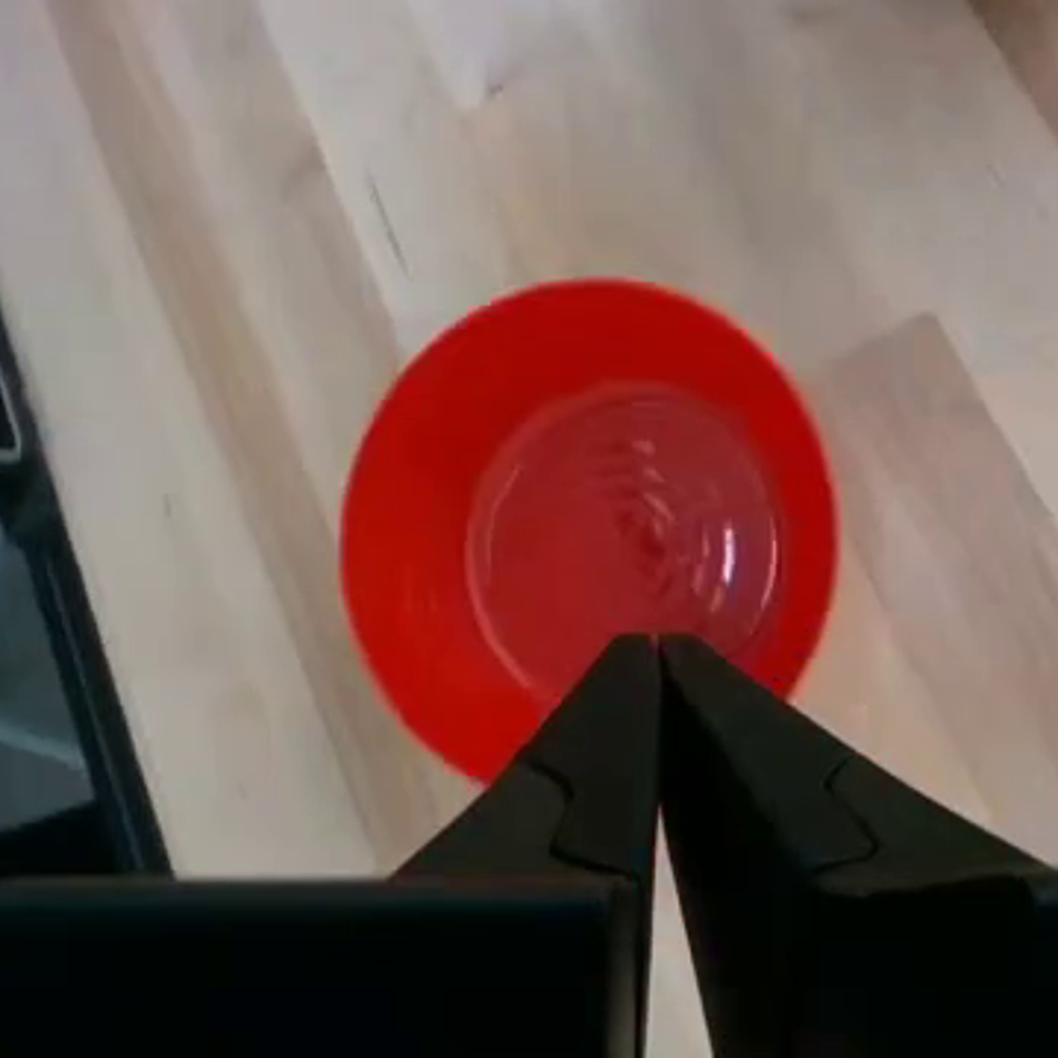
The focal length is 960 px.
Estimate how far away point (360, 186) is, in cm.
29.8
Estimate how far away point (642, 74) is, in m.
0.267
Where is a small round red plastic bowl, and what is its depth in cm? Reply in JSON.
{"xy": [589, 501], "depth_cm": 25.9}
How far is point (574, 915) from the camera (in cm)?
3.4
